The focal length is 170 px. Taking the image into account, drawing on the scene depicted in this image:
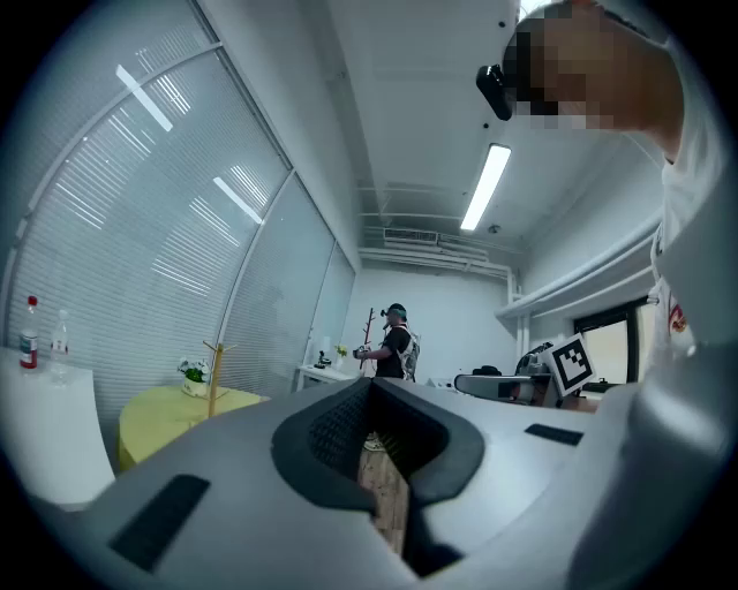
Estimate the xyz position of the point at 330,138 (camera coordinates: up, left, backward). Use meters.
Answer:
(1.747, 0.423, -1.526)

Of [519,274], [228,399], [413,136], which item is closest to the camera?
[228,399]

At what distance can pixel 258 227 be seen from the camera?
3.392 feet

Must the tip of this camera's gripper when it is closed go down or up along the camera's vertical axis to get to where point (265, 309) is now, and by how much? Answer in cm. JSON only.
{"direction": "down", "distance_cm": 5.8}

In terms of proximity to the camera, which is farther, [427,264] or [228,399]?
[427,264]

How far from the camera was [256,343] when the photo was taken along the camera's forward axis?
1.15 m

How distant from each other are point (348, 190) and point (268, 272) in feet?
5.69

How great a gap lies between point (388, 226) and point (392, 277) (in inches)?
37.23

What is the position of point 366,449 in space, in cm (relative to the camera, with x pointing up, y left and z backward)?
(-164.3, 2.4, -147.4)

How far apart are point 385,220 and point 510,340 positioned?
10.347ft

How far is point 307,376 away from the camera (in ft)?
5.58

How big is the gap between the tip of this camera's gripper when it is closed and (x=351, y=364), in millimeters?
2896

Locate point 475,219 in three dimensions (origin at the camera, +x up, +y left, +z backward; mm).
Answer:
(918, -1299, -1812)

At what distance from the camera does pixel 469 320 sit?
2.80 metres

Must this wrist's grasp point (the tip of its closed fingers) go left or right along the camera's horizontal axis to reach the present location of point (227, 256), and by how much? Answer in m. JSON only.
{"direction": "left", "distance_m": 0.845}

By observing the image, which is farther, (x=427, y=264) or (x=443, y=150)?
(x=427, y=264)

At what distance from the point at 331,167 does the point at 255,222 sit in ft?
4.07

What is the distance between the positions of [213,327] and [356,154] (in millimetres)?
2576

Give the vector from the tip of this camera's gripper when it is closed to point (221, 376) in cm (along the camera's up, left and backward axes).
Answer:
(-46.4, 93.7, -74.0)

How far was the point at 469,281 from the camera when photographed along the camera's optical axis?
9.836 feet

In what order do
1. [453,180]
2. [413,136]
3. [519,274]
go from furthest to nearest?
1. [519,274]
2. [453,180]
3. [413,136]

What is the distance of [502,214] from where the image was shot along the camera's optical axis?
214.9 cm

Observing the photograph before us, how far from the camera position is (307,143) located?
1232mm

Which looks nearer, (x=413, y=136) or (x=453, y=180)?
(x=413, y=136)

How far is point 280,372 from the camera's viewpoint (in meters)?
1.44

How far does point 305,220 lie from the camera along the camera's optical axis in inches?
60.14

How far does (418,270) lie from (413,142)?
2.11 meters
